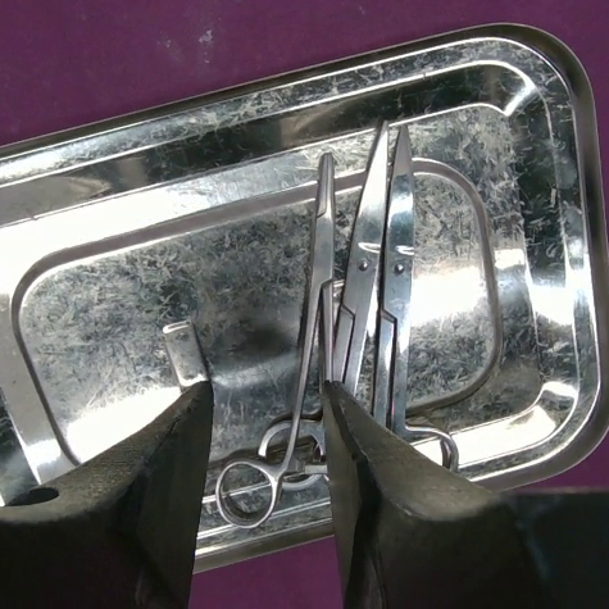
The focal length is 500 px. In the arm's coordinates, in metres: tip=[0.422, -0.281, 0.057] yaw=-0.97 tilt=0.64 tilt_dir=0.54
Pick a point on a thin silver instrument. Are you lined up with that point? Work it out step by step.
Thin silver instrument: at (318, 307)
Going straight down, the gripper lands at: (268, 352)
Gap right in the picture ≈ 0.018 m
Gap up in the picture ≈ 0.017 m
Picture right, in the arm's axes = (cos(yaw), sin(yaw)) = (cos(-0.97), sin(-0.97)) = (0.565, -0.825)
Picture up, in the arm's axes = (-sin(yaw), cos(yaw)) = (0.825, 0.565)
Move = gap right × picture right + gap up × picture up = 0.018 × (0.565, -0.825) + 0.017 × (0.825, 0.565) = (0.024, -0.005) m
New position = tip + move = (0.422, -0.281) + (0.024, -0.005) = (0.446, -0.286) m
Length of the move = √(0.024² + (-0.005)²) = 0.025 m
Lined up (within 0.02 m)? 0.025 ≥ 0.02, so no
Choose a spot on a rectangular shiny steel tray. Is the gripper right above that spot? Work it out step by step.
Rectangular shiny steel tray: at (41, 259)
Going straight down, the gripper lands at: (268, 352)
Gap right in the picture ≈ -0.078 m
Gap up in the picture ≈ 0.034 m
Picture right, in the arm's axes = (cos(yaw), sin(yaw)) = (cos(-0.97), sin(-0.97)) = (0.565, -0.825)
Picture up, in the arm's axes = (-sin(yaw), cos(yaw)) = (0.825, 0.565)
Move = gap right × picture right + gap up × picture up = -0.078 × (0.565, -0.825) + 0.034 × (0.825, 0.565) = (-0.016, 0.084) m
New position = tip + move = (0.422, -0.281) + (-0.016, 0.084) = (0.406, -0.197) m
Length of the move = √((-0.016)² + 0.084²) = 0.086 m
Lined up (within 0.02 m)? 0.086 ≥ 0.02, so no
